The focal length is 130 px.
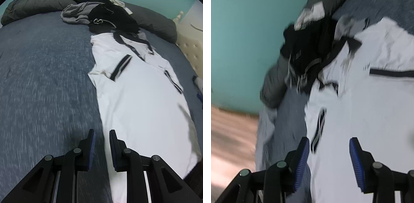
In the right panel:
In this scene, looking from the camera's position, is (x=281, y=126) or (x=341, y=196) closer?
(x=341, y=196)

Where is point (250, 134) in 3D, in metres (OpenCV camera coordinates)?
(-1.061, 0.539, 1.921)

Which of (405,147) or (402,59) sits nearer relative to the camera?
(405,147)

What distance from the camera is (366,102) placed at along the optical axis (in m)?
0.263

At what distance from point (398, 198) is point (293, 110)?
29.65 inches

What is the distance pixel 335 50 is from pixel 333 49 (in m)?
0.069

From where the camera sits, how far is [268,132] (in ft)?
4.400

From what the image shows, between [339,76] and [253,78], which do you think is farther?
[253,78]

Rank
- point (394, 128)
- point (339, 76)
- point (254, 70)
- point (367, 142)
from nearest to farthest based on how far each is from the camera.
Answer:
point (394, 128)
point (367, 142)
point (339, 76)
point (254, 70)

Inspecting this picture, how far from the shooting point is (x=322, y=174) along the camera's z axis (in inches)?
13.42

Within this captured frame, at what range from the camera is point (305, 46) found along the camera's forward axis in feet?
1.885

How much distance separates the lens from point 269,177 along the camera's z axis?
63 millimetres

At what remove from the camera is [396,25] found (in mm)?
207

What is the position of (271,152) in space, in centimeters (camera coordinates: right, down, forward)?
(-42.2, 49.9, 116.6)

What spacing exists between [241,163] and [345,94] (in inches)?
76.81

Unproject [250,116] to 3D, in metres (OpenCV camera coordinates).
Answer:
(-1.126, 0.254, 2.084)

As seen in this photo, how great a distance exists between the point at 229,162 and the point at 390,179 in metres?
2.131

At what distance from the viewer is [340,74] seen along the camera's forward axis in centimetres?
39.6

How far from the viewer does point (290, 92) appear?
1.032 m

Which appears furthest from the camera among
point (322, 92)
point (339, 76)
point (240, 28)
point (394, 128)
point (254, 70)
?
point (254, 70)

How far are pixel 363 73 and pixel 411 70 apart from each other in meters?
0.135

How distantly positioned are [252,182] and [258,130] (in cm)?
180.7

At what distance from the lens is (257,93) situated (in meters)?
1.709
